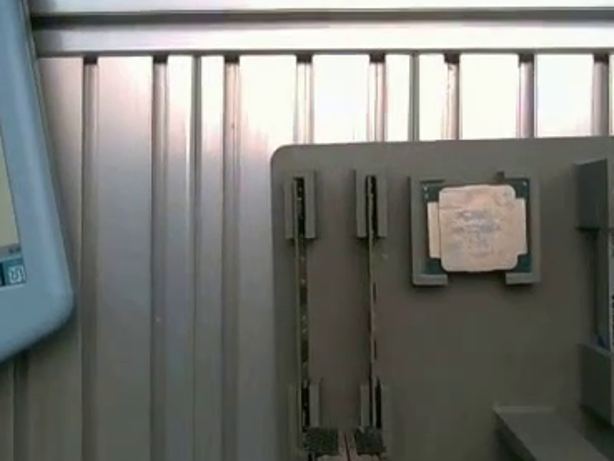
(1) What is the depth value of the spot at pixel (207, 342)? Give it in cm.
Solution: 36.1 centimeters
(2) What's the camera depth reading for the spot at pixel (172, 137)? Give it in cm.
Solution: 36.3 centimeters
(3) how far is the spot at pixel (125, 205) from the spot at pixel (293, 242) in real life
Give it in cm.
Solution: 9.6 centimeters
(4) Determine whether the spot at pixel (97, 408) is positioned at a distance of less than 90 centimeters from the camera. Return a boolean.
Solution: True
(5) Taking depth into account, what's the distance between the spot at pixel (225, 405) and the spot at pixel (97, 408)? Give it in cm.
Solution: 7.2 centimeters
(6) distance camera the spot at pixel (293, 242)
Give it in cm.
Solution: 35.1 centimeters
